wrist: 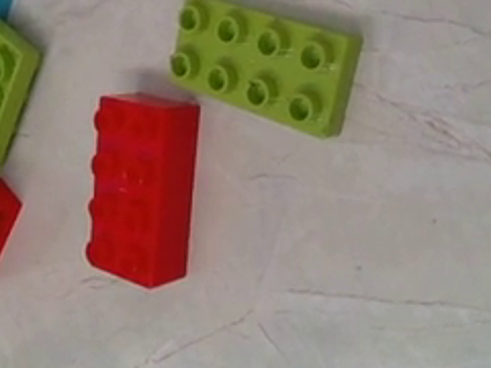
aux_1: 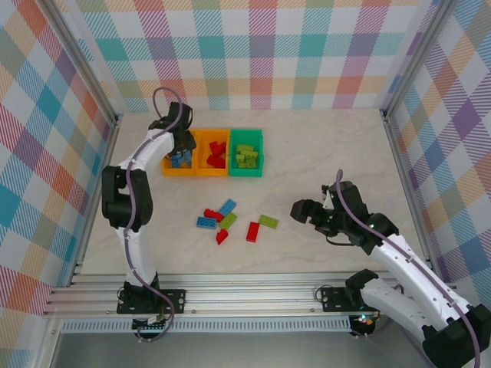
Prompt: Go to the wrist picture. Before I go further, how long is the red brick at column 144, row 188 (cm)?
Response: 6.6cm.

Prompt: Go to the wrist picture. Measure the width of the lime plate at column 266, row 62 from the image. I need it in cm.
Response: 3.2cm.

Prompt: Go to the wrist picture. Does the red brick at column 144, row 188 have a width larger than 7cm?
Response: No.

